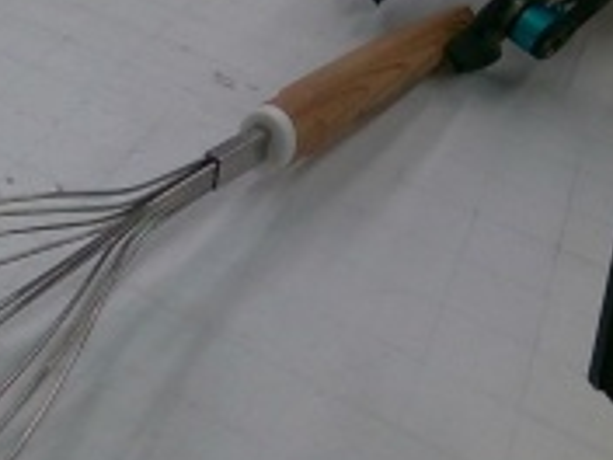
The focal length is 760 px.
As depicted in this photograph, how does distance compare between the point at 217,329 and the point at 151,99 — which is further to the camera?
the point at 151,99

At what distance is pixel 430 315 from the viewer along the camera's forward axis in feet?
0.677

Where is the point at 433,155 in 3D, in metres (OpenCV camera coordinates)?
(0.039, -0.024, 0.254)

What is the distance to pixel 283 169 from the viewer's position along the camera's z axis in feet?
0.760

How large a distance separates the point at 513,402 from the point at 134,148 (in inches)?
4.82

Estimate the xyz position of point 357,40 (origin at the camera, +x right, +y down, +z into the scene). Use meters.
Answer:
(0.018, -0.072, 0.292)

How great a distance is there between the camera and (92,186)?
0.207 meters

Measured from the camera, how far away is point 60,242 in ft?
0.625

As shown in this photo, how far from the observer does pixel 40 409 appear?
0.158m

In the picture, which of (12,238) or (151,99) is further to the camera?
(151,99)

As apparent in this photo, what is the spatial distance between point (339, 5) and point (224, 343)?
0.175 metres

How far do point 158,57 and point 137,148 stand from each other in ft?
0.160

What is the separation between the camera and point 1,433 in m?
0.152

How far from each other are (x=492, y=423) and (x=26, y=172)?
13.6 centimetres

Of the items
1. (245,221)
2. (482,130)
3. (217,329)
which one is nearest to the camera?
(217,329)

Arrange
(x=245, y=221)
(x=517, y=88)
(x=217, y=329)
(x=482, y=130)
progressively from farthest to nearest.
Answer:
(x=517, y=88), (x=482, y=130), (x=245, y=221), (x=217, y=329)

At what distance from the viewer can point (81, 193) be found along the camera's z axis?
0.204m

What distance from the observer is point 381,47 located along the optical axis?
0.842ft

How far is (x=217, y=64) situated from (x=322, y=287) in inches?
3.90

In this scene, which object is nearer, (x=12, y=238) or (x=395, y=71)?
(x=12, y=238)

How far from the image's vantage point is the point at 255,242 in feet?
0.682

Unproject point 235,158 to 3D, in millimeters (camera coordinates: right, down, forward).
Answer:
(-20, -20, 207)

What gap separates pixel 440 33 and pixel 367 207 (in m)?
0.085
